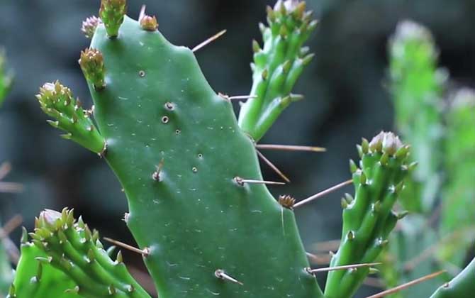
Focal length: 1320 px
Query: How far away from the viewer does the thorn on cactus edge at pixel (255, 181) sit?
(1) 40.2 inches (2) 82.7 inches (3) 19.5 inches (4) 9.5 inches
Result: 3
